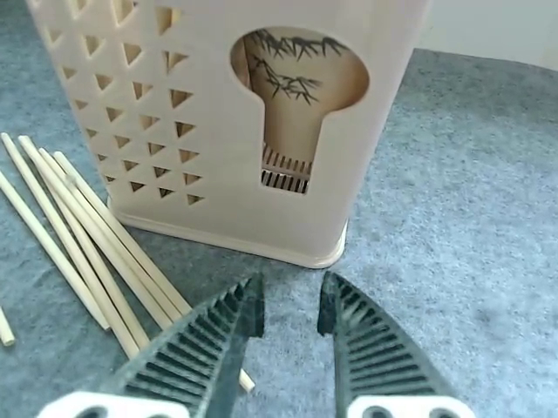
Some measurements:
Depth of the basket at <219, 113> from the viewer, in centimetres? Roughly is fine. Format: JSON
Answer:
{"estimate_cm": 16}
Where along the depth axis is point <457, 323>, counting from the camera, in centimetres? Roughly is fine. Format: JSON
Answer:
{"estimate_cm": 21}
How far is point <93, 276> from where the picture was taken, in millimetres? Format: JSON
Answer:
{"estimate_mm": 205}
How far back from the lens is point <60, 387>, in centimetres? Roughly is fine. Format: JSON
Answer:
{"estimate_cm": 17}
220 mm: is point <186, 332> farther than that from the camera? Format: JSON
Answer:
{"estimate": false}
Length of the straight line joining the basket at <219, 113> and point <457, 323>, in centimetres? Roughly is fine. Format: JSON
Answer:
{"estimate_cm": 16}
